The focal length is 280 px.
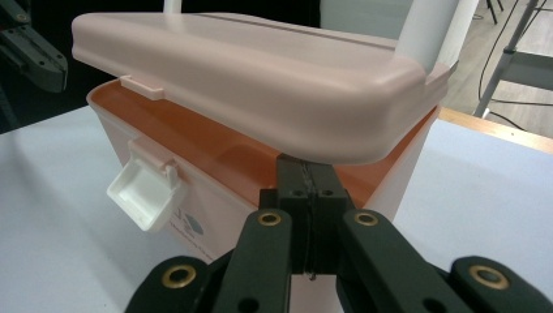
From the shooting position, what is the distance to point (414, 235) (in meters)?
0.254

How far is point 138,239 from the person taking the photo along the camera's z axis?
258mm

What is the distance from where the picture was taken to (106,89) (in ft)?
0.702

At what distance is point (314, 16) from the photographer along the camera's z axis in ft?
5.702

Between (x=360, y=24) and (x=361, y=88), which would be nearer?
(x=361, y=88)

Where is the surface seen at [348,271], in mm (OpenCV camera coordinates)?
(18, 29, 71)

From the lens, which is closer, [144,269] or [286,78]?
[286,78]

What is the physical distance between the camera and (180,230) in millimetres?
216

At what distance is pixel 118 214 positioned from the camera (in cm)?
28.1

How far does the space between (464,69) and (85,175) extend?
8.174ft

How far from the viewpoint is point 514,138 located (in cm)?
39.9

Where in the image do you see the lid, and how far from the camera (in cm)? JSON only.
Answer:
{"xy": [261, 78], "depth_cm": 8.1}

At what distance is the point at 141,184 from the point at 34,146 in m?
0.327

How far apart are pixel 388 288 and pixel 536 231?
30.1 cm

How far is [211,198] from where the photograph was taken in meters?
0.139

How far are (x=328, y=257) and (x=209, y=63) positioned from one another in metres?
0.070

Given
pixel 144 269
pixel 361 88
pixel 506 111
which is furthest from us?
pixel 506 111

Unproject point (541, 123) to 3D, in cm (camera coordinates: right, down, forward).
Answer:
(143.6, -17.8, 152.1)
